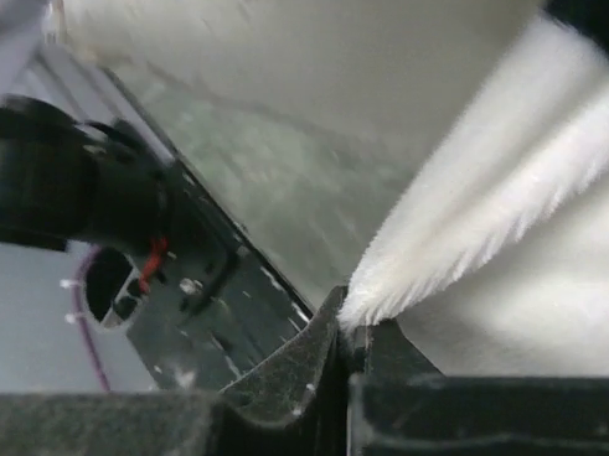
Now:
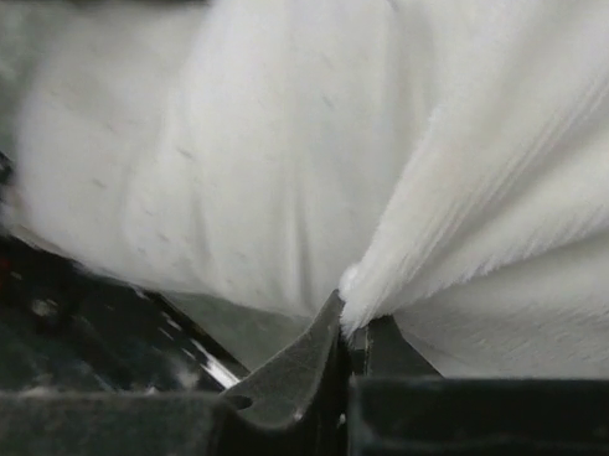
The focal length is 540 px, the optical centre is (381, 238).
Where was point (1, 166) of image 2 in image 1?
[173, 158]
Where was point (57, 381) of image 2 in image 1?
[189, 357]
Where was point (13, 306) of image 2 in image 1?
[165, 283]
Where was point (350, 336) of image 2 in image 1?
on the gripper
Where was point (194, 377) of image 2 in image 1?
hidden
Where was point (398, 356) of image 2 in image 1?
on the gripper
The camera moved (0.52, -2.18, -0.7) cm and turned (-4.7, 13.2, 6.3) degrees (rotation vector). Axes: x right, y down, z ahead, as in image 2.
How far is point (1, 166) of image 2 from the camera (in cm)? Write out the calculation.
Same point in image 1: (173, 158)
Lens distortion: small
Corrected for the turn = (173, 158) rotated by (4.7, -13.2, -6.3) degrees = (-3, 133)
Parallax in y = 133 - 166 = -33 px
Pixels from centre = 133 - 238 = -105 px
Depth = (focal length * move down - pixels from centre * move ahead) / parallax = (540 * (-2.18) - (-105) * (-0.7)) / (-33) = (-1177.2 - 73.5) / (-33) = -1250.7 / (-33) = 37.9 cm
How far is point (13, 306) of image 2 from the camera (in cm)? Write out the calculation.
Same point in image 1: (165, 283)
Lens distortion: small
Corrected for the turn = (165, 283) rotated by (4.7, -13.2, -6.3) degrees = (10, 275)
Parallax in y = 275 - 306 = -31 px
Pixels from centre = 275 - 238 = 37 px
Depth = (focal length * move down - pixels from centre * move ahead) / parallax = (540 * (-2.18) - 37 * (-0.7)) / (-31) = (-1177.2 - (-25.9)) / (-31) = -1151.3 / (-31) = 37.1 cm
